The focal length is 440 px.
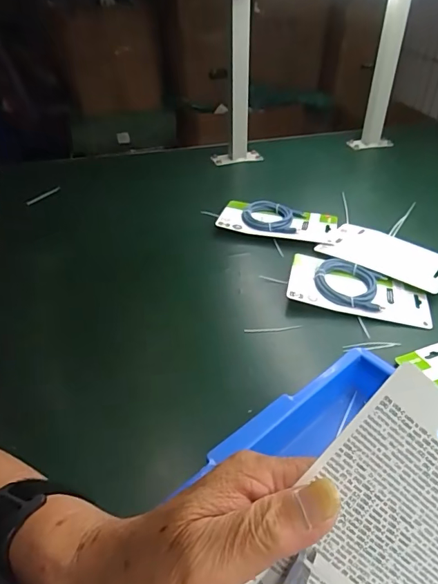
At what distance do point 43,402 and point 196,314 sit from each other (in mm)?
203

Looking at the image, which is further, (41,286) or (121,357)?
(41,286)

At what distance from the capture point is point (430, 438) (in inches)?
7.17

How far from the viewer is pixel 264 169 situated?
2.966 feet

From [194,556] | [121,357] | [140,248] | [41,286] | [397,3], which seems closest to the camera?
[194,556]

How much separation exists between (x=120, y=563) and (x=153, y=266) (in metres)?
0.457

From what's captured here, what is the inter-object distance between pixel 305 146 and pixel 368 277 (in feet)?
1.652

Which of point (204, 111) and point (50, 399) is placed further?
point (204, 111)

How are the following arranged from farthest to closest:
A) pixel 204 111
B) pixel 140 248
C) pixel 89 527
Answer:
pixel 204 111 > pixel 140 248 > pixel 89 527

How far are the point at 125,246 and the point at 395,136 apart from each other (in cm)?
72.0

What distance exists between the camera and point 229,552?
0.167 metres

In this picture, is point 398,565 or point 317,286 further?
point 317,286

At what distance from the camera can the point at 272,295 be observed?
1.819ft

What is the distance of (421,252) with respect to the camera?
59.8 centimetres

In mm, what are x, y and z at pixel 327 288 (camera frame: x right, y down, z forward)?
(139, -3, 541)

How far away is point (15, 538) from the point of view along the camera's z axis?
224 millimetres

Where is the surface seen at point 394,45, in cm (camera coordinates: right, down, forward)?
(34.9, -48.7, 85.0)

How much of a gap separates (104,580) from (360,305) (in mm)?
414

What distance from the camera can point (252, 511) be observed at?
174mm

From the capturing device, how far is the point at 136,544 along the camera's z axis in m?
0.186

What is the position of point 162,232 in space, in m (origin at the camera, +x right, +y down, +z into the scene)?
(-0.082, -0.088, 0.683)

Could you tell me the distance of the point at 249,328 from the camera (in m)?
0.508

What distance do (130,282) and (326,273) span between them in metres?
0.259
